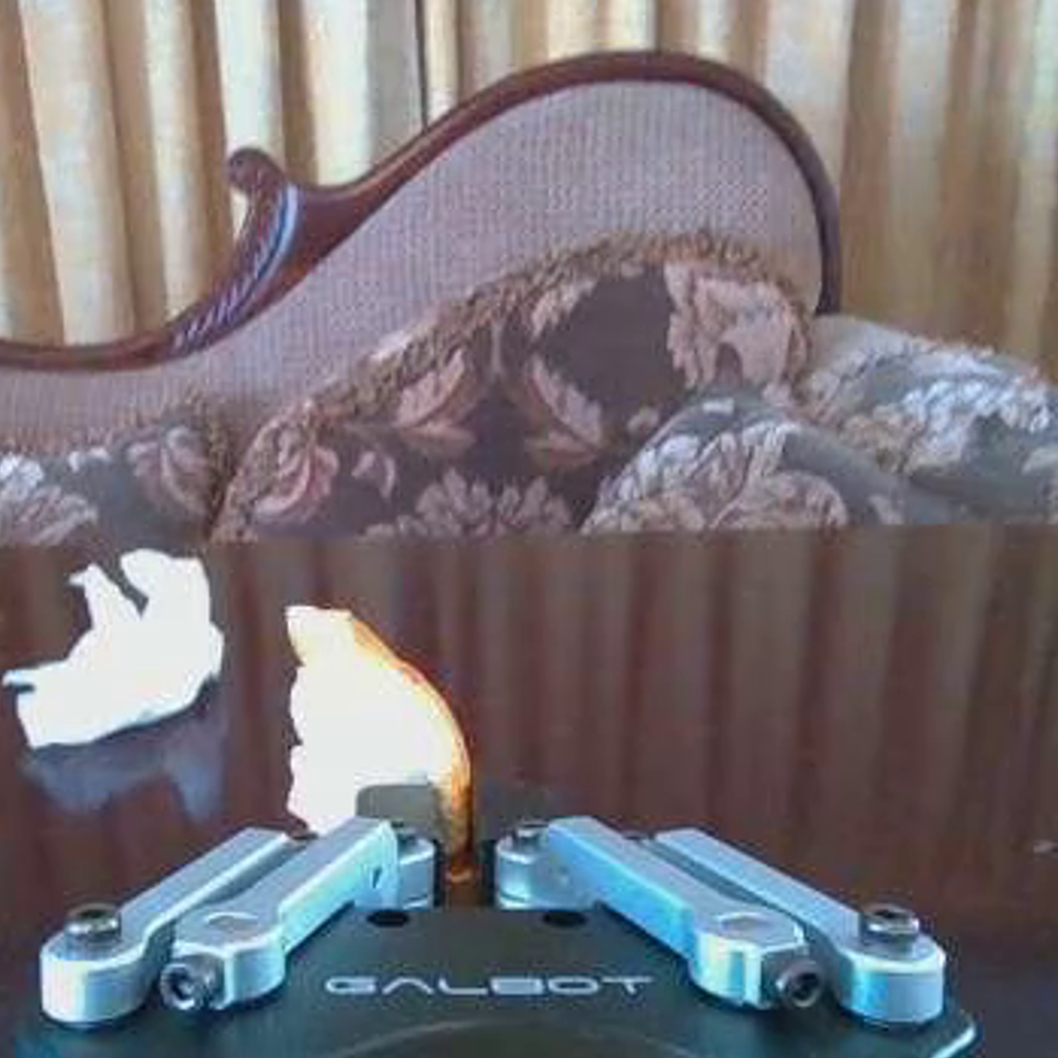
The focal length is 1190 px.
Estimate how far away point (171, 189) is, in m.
2.16
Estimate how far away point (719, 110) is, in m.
1.58
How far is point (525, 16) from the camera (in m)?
2.11
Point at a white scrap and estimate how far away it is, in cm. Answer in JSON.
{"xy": [122, 656], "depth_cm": 39.0}
